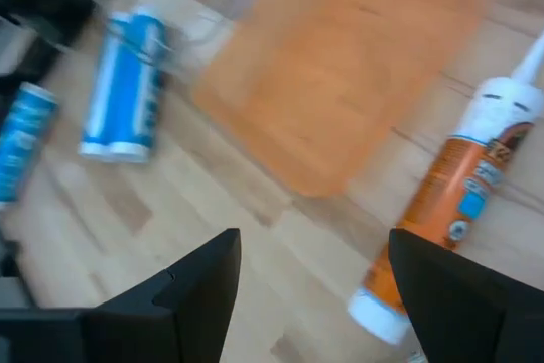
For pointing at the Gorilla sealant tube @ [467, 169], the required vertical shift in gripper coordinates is down.
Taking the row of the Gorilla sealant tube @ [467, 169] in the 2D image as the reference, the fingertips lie below it.
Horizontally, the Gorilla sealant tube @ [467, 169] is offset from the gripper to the right.
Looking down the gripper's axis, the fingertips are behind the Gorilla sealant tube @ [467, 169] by 5.0 inches.
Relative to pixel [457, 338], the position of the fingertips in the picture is higher.
